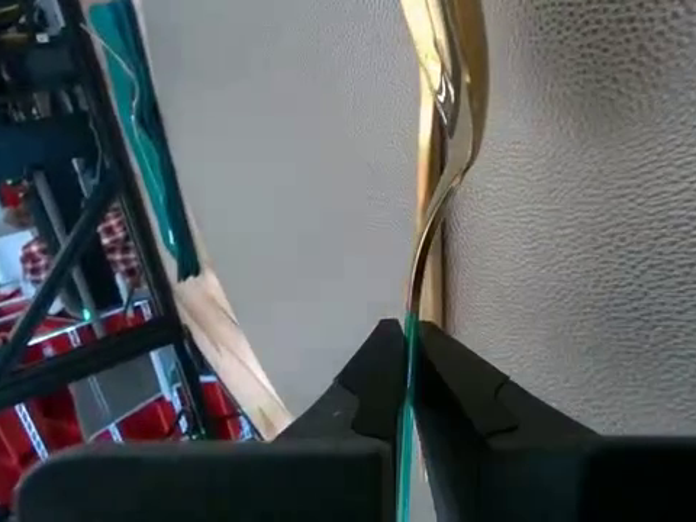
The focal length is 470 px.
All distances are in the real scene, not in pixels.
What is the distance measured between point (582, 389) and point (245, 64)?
17.8 centimetres

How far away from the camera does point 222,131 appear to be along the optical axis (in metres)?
0.25

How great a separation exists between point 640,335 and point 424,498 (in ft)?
0.46

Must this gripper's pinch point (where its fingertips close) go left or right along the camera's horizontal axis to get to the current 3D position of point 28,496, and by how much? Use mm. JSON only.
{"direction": "left", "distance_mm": 38}

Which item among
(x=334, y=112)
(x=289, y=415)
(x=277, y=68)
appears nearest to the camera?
(x=334, y=112)

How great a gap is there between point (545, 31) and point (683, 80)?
0.03 metres

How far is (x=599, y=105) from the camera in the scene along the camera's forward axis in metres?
0.09

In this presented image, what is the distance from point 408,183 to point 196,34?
16.3 cm

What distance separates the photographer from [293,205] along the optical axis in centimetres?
21.0

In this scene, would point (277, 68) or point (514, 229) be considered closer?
point (514, 229)

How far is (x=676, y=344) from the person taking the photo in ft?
0.29

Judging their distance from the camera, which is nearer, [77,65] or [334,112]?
[334,112]

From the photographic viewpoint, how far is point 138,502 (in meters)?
0.04

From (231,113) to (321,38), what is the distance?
0.10 metres

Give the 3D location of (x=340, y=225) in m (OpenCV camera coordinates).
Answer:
(-0.003, -0.014, 0.183)

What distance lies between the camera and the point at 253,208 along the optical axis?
256 mm

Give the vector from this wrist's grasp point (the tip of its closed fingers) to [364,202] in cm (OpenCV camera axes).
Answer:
(-0.8, -3.9, 5.4)

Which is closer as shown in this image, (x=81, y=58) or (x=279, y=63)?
(x=279, y=63)

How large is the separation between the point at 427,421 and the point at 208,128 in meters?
0.23

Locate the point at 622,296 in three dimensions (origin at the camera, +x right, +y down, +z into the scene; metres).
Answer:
(0.056, 0.007, 0.094)

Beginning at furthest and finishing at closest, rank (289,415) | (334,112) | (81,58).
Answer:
(81,58)
(289,415)
(334,112)

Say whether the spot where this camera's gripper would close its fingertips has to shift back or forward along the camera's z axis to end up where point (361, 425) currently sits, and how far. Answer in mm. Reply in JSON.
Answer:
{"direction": "back", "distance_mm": 48}

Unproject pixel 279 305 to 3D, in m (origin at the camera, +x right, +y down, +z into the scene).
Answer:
(-0.039, 0.026, 0.274)

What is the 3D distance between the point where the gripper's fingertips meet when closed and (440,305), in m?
0.04

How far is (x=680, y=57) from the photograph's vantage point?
72 mm

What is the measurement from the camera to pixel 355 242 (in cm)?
17.6

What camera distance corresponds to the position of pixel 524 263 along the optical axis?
0.11 m
